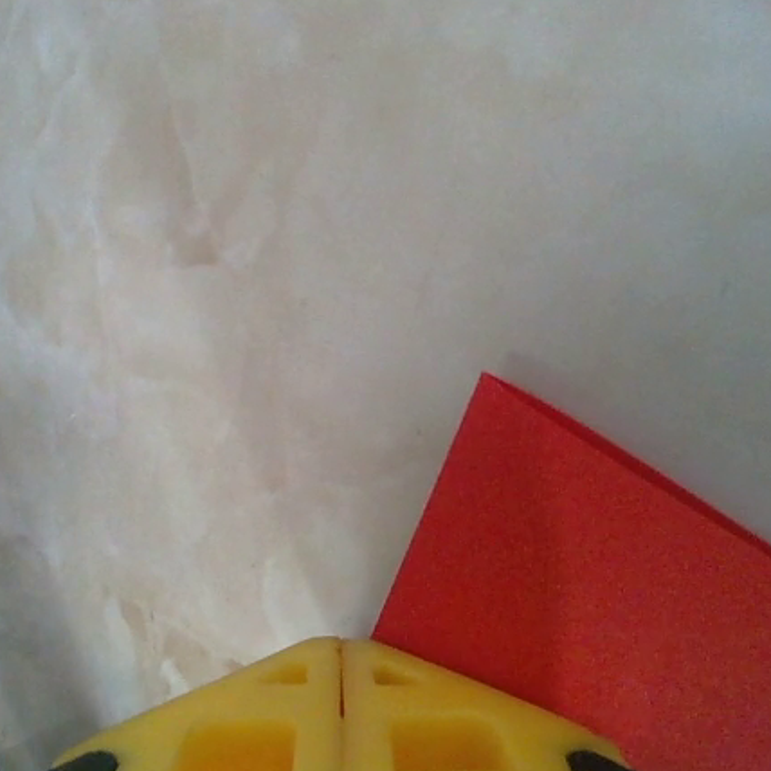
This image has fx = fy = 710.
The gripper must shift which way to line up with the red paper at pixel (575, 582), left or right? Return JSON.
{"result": "right"}
